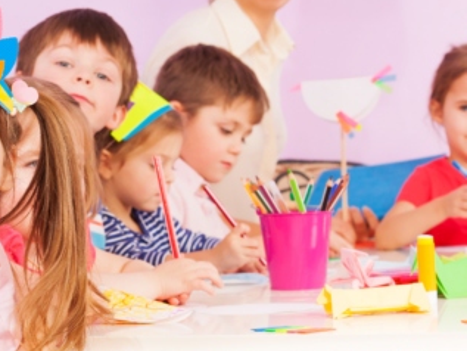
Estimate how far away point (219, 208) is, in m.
2.535
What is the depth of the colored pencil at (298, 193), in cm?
239.6
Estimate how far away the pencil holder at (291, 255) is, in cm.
239.9
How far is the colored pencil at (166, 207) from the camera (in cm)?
237.5
